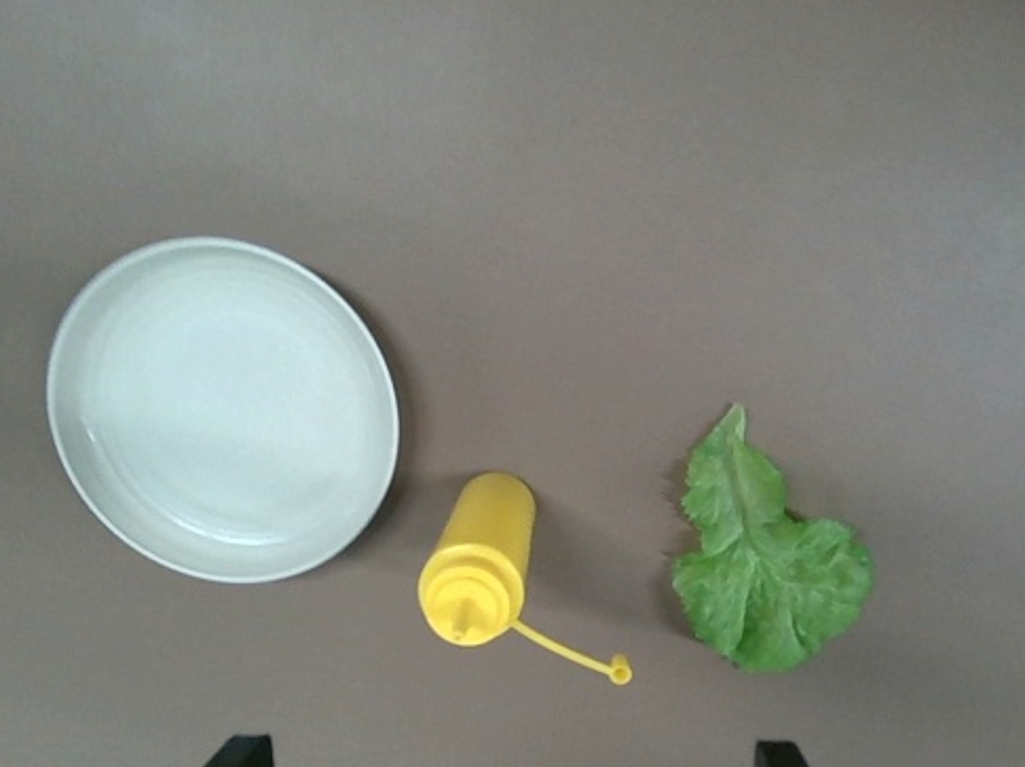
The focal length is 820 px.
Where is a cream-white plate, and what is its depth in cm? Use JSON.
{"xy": [220, 394], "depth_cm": 48.1}
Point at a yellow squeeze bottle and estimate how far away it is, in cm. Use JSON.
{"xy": [474, 573], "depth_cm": 35.7}
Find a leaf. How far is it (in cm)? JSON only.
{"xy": [774, 584], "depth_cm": 49.6}
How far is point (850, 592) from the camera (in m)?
0.50
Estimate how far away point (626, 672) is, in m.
0.47
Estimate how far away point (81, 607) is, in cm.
52.2
